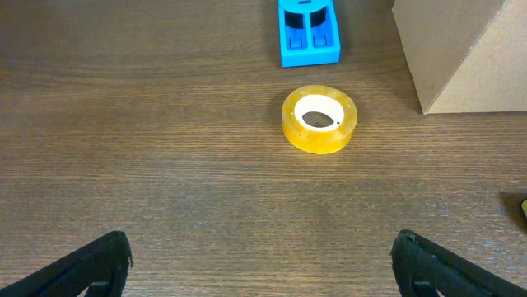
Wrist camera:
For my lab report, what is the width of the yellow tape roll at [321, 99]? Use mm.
I'd say 55 mm.
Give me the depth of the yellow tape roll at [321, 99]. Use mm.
211 mm, roughly.
